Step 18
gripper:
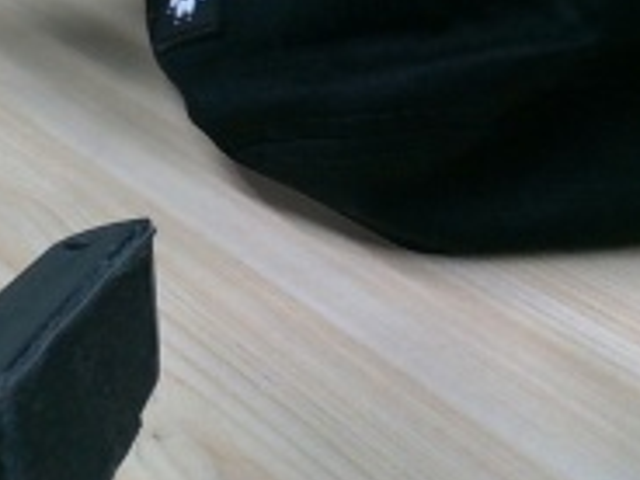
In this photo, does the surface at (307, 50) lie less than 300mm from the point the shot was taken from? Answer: yes
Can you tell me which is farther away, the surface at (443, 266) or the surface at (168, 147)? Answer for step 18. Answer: surface at (168, 147)
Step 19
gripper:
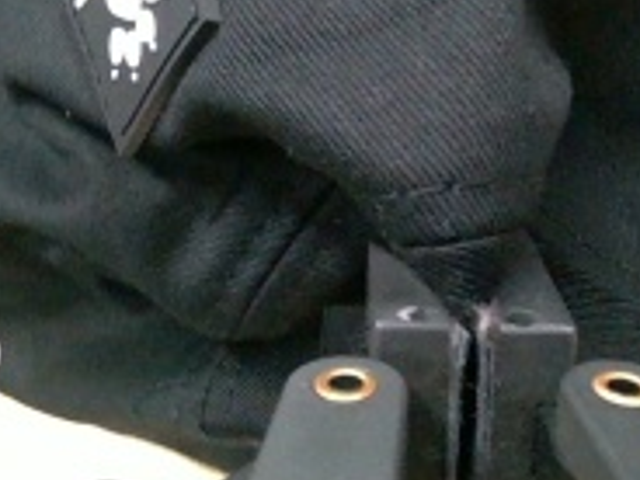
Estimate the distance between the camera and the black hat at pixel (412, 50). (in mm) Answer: 79
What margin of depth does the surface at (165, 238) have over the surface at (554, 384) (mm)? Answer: 22
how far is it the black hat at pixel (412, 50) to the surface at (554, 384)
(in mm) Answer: 38
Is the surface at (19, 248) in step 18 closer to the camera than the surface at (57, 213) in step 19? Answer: no
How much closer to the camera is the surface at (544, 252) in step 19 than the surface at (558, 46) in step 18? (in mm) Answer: 52
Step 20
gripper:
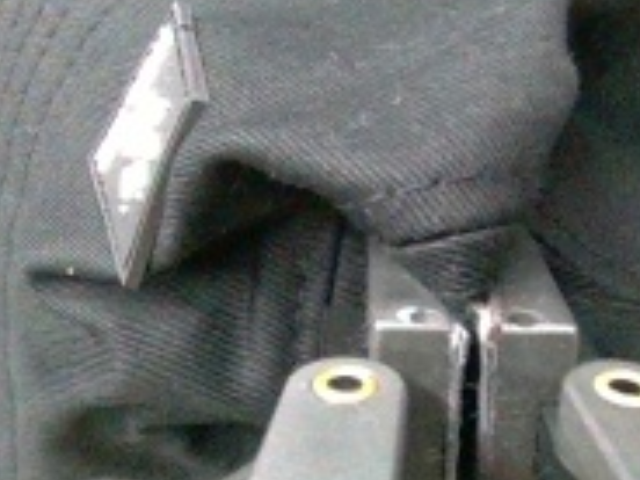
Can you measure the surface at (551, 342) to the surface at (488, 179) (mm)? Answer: 19
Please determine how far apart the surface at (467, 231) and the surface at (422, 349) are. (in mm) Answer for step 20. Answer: 14
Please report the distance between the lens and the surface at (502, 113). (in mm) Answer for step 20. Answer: 80
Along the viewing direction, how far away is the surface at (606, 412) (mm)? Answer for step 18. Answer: 150
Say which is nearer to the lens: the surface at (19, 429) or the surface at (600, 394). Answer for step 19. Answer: surface at (600, 394)
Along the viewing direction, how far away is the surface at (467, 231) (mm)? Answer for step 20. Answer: 85
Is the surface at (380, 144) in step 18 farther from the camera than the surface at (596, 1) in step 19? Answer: yes
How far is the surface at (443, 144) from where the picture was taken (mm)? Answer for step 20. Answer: 81
